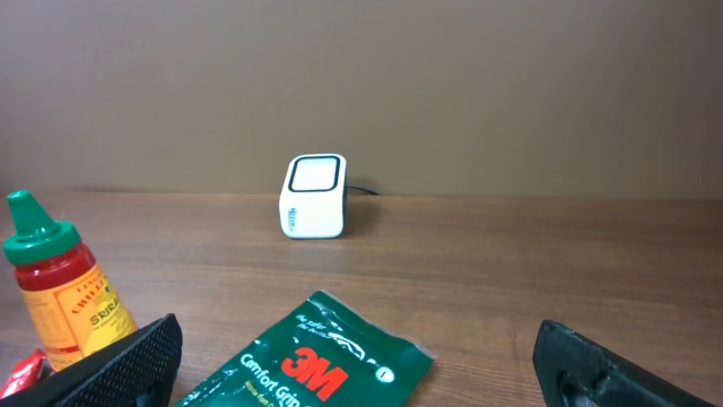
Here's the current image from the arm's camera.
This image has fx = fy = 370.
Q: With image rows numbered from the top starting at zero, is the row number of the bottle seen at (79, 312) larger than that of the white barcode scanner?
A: Yes
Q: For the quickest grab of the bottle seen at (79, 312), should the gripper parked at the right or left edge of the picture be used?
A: Left
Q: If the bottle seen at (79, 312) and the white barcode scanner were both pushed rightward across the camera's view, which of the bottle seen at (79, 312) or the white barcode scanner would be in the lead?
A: The white barcode scanner
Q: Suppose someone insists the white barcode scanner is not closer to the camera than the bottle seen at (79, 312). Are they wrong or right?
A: Right
